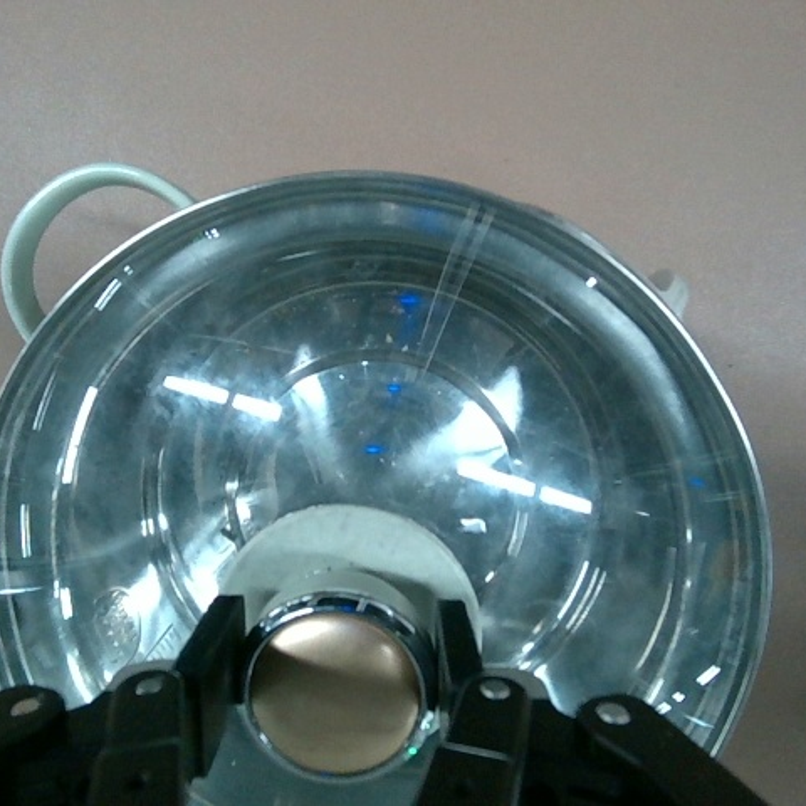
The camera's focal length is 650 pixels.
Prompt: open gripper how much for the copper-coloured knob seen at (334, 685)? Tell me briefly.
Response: I'd say 35 millimetres.

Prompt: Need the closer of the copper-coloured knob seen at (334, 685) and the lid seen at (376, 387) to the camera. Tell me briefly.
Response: Going with the copper-coloured knob.

